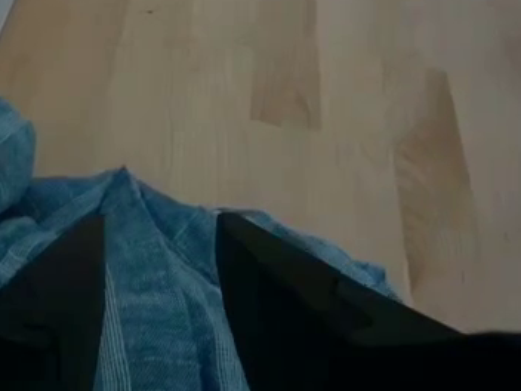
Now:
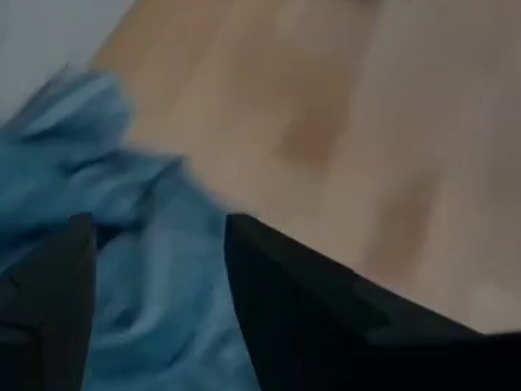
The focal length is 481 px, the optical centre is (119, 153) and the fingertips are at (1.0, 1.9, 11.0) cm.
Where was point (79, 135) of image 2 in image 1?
out of view
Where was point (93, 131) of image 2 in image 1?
out of view
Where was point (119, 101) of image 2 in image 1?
[12, 114]
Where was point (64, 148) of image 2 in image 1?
out of view
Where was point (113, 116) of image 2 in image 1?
[8, 137]
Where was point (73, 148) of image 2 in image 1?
out of view
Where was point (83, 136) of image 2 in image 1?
out of view
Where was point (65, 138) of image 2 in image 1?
out of view
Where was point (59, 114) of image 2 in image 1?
out of view
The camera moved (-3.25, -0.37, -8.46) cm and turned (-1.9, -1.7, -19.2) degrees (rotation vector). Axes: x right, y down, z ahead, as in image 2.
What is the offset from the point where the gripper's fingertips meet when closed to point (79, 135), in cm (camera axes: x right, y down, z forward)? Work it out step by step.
Match in image 1: out of view, so can't triangulate
Depth ≈ 26.2 cm
Right of the camera = (x − centre x) × depth / focal length = (79 − 119) × 26.2 / 481 = -2.2 cm
Down from the camera = (y − centre y) × depth / focal length = (135 − 153) × 26.2 / 481 = -1.0 cm
From the fingertips = (right, down, depth) − fingertips = (-2.2, -1.0, 26.2) − (1.0, 1.9, 11.0) = (-3.2, -2.9, 15.2) cm
Is that point where the fingertips would close? no
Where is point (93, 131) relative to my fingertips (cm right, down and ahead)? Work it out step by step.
Match in image 1: out of view, so can't triangulate
Depth ≈ 26.7 cm
Right of the camera = (x − centre x) × depth / focal length = (93 − 119) × 26.7 / 481 = -1.4 cm
Down from the camera = (y − centre y) × depth / focal length = (131 − 153) × 26.7 / 481 = -1.2 cm
From the fingertips = (right, down, depth) − fingertips = (-1.4, -1.2, 26.7) − (1.0, 1.9, 11.0) = (-2.4, -3.1, 15.7) cm
Is that point where the fingertips would close? no
